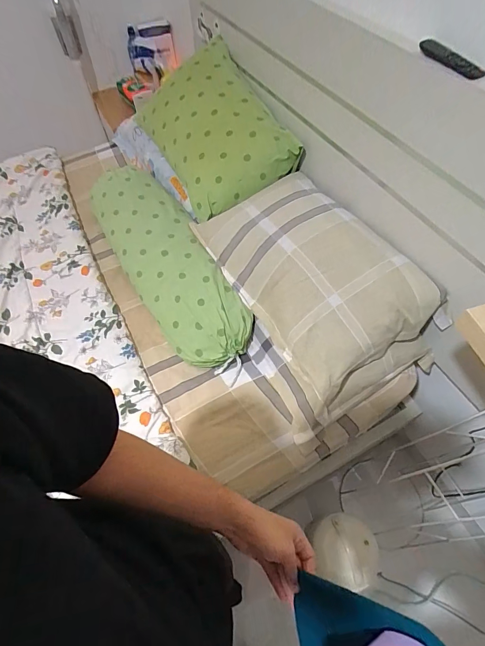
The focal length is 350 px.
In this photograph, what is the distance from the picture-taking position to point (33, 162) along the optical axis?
1.401 metres

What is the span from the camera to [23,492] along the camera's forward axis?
1.180 ft

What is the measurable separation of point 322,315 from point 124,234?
0.696m

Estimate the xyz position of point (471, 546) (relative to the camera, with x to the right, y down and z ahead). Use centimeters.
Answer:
(73.6, 71.9, 112.8)

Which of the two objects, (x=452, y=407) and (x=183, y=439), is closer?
(x=183, y=439)

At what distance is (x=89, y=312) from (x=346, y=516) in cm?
101.4

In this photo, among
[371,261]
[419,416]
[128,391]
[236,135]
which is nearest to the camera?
[371,261]

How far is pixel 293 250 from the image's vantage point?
0.879 meters

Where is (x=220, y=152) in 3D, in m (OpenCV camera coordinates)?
(-0.064, -0.495, 1.021)

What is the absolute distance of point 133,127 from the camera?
137.9 centimetres

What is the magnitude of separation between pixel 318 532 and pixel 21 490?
88.9 cm

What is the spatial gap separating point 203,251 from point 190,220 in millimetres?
144

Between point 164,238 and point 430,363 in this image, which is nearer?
point 430,363

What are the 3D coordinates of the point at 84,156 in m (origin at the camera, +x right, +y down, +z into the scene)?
(-0.646, -0.681, 1.433)

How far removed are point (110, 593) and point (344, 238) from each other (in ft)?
2.649

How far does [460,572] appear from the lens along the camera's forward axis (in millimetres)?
1069

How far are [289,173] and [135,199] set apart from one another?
1.625 feet

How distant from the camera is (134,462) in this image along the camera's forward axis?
0.416 meters

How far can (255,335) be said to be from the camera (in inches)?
38.34

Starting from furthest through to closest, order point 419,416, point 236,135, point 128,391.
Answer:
point 419,416 > point 236,135 > point 128,391

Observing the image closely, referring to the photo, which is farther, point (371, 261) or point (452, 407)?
point (452, 407)

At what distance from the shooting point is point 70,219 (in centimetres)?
126.1

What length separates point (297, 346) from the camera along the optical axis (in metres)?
0.839
